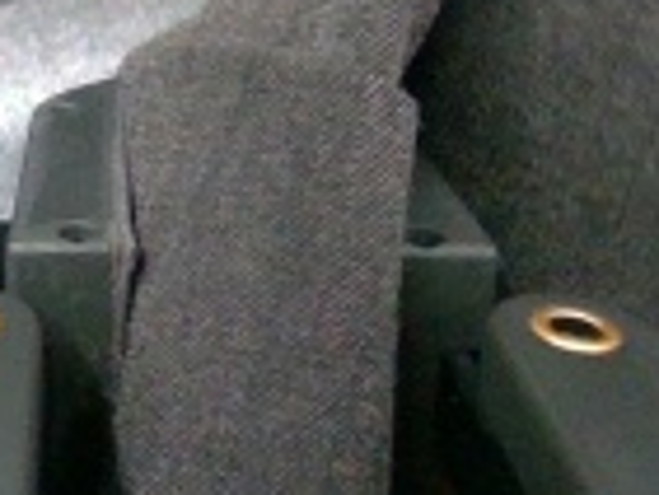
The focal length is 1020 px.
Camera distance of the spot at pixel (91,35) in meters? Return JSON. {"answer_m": 1.13}
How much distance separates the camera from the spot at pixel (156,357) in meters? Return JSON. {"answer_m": 0.08}
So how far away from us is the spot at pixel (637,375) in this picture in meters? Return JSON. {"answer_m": 0.07}
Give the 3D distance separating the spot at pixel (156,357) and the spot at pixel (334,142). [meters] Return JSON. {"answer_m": 0.02}
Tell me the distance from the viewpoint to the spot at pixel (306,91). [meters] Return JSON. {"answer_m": 0.09}
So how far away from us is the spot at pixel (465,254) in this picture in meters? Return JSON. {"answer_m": 0.08}
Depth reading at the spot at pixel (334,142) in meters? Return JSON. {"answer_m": 0.09}
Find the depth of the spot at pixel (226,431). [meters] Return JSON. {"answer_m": 0.08}
